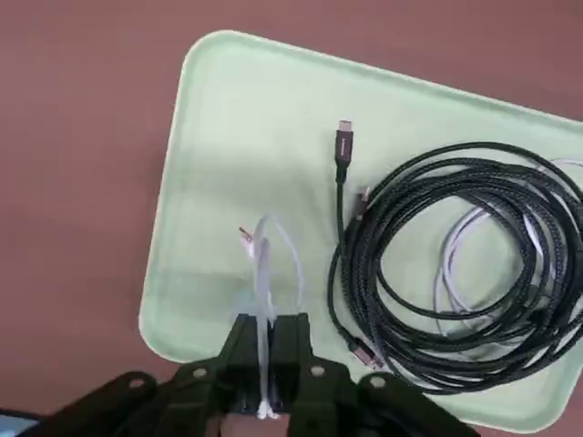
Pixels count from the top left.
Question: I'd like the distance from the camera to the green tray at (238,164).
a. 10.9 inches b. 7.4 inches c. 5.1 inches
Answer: a

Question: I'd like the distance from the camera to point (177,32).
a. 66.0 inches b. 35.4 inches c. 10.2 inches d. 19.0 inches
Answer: c

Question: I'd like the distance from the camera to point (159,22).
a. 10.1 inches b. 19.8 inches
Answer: a

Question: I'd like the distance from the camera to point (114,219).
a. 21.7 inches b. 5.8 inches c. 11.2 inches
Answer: c

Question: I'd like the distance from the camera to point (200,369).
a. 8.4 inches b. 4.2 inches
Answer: b

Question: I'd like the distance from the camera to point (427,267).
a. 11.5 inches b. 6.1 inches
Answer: a

